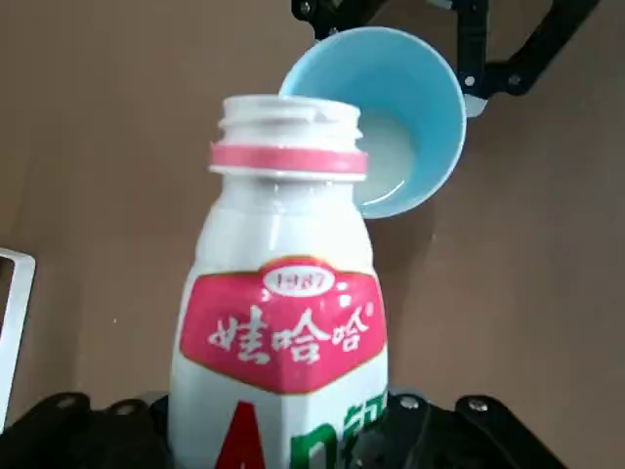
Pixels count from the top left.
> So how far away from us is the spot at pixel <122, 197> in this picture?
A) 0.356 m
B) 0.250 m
B)
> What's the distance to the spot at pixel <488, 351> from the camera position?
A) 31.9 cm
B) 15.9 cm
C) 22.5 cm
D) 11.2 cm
C)
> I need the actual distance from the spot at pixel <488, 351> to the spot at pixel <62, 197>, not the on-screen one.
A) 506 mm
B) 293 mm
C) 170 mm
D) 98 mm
B)
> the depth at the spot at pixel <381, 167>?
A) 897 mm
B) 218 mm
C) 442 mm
B)
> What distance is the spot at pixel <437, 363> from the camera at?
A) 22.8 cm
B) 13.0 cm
A)
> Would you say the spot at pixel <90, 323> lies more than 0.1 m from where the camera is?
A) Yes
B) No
A)
